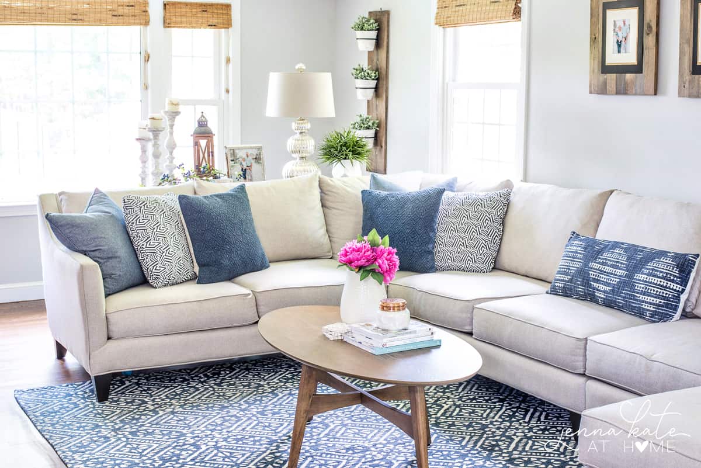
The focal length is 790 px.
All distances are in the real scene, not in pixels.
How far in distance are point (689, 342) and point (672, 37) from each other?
170cm

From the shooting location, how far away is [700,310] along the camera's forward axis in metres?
3.33

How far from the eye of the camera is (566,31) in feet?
14.8

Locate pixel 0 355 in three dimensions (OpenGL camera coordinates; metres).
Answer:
(-1.90, -0.66, -4.31)

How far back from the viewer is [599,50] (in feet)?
14.1

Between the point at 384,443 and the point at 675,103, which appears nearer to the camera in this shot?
the point at 384,443

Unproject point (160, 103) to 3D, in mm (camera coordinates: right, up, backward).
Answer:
(-1438, 990, -6008)

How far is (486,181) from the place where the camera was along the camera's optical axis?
458cm

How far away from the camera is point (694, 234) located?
135 inches

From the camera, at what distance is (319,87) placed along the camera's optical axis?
17.1 ft

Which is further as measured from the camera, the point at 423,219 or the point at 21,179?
the point at 21,179

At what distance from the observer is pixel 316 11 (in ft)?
21.8

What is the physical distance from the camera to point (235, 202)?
13.9ft

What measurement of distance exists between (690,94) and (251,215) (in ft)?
7.53

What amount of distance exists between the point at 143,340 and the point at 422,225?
1.57 metres

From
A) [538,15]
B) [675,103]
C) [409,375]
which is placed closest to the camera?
[409,375]

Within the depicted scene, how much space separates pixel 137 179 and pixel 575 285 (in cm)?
365

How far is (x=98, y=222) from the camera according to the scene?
3.80m

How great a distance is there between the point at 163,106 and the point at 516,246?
122 inches

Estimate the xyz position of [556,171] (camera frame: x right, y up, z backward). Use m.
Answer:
(1.21, 0.37, -4.67)

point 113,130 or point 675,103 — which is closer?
point 675,103

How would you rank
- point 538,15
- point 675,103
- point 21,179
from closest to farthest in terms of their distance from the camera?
point 675,103 < point 538,15 < point 21,179

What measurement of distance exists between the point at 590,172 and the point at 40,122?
12.4 ft
